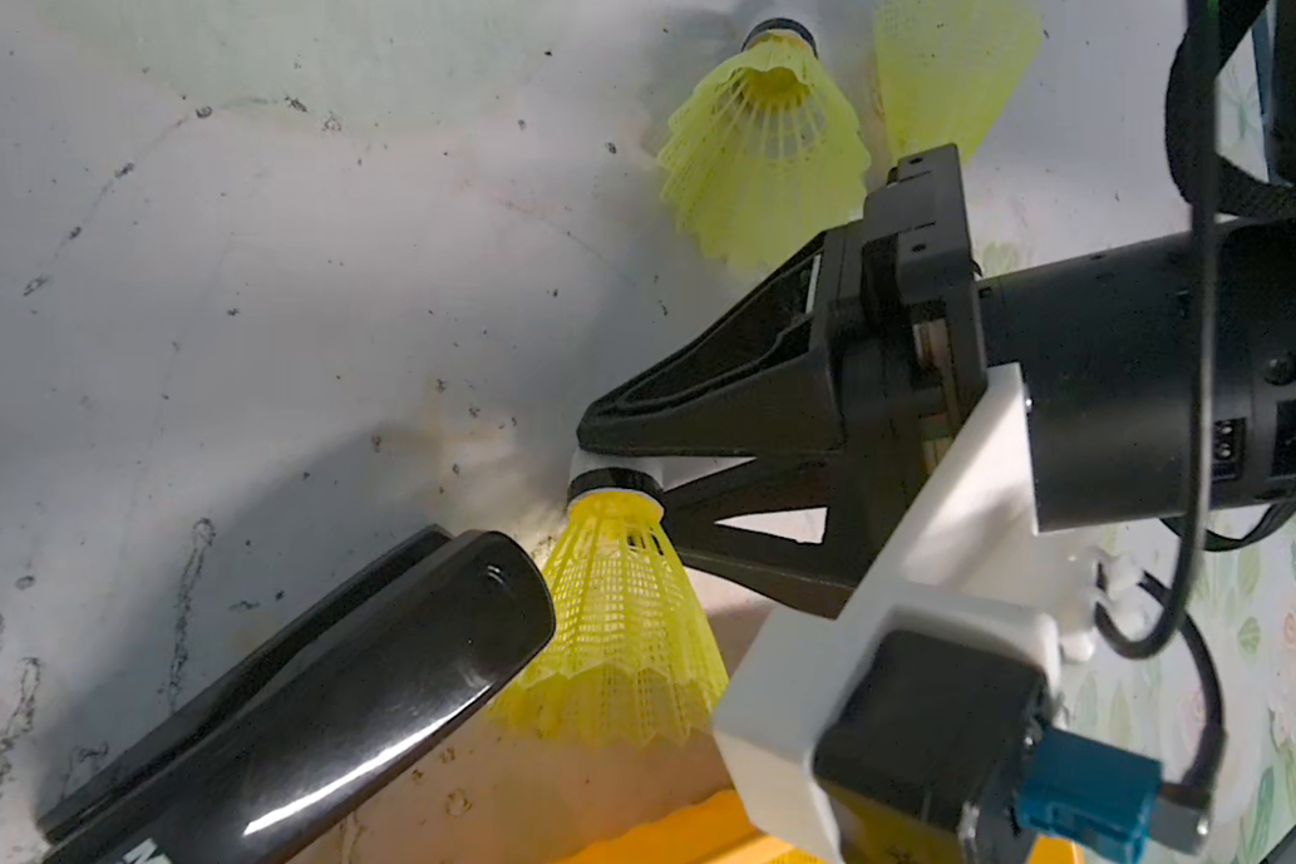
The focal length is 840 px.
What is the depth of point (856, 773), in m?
0.109
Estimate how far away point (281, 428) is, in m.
0.197
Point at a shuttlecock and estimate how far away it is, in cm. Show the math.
Position in the image: (765, 158)
Edge pixels: (669, 204), (845, 97)
Apparent span = √((845 - 669)² + (204 - 97)²) = 206 px
Actual span ≈ 6.5 cm
Distance from the camera = focal length × actual span / apparent span = 840 × 6.5 / 206 = 26.5 cm
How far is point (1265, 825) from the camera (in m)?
0.530
